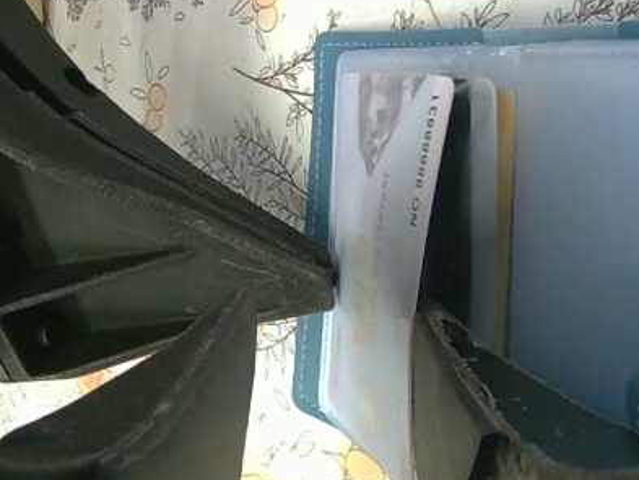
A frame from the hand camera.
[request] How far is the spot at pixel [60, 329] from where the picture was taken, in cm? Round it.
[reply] Depth: 18 cm.
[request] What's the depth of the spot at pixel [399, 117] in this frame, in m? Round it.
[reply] 0.14 m.
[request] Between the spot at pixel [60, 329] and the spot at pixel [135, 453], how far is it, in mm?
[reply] Best guess: 124 mm.
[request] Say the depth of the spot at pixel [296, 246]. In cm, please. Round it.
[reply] It's about 17 cm away.
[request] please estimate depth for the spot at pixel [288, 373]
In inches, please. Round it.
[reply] About 8 in.
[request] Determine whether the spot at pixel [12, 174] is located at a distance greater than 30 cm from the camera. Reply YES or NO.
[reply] NO
